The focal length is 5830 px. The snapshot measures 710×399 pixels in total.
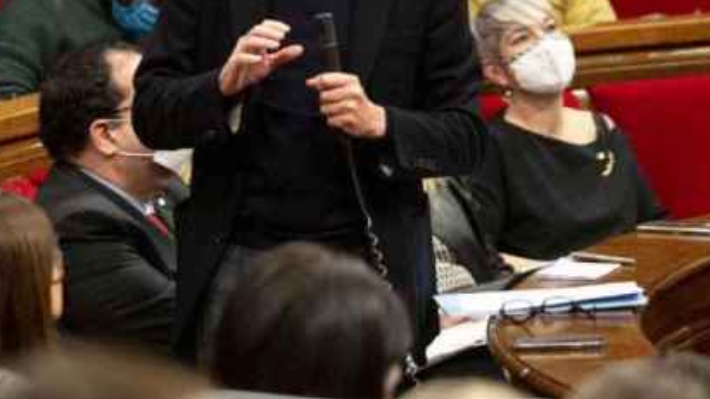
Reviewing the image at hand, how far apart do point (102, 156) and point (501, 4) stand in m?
1.53

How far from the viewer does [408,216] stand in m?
7.72

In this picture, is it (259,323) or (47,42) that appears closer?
(259,323)

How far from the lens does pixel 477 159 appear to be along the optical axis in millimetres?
7611

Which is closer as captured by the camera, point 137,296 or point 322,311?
point 322,311

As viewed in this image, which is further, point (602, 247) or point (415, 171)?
point (602, 247)

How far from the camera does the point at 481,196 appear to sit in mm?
10118

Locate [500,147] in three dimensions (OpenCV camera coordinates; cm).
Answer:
(26, -9, 1026)

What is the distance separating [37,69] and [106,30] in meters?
0.16

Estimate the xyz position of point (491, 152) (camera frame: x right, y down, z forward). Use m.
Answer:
(0.24, -0.08, 10.17)

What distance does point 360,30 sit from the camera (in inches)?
300

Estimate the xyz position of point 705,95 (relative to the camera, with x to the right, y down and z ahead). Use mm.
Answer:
(685, -202, 11399)

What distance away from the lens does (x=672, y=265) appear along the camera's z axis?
906 centimetres

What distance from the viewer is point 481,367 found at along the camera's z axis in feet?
28.2

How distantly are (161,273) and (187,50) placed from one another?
1015 mm

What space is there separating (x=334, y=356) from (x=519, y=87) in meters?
5.15

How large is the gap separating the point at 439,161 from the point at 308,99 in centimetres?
20

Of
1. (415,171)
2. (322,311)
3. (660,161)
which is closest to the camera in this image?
(322,311)

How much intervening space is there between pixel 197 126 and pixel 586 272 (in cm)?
153

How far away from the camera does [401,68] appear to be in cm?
768

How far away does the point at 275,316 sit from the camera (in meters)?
5.24

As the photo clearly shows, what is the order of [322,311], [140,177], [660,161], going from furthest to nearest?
[660,161]
[140,177]
[322,311]

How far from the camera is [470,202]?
10063 mm
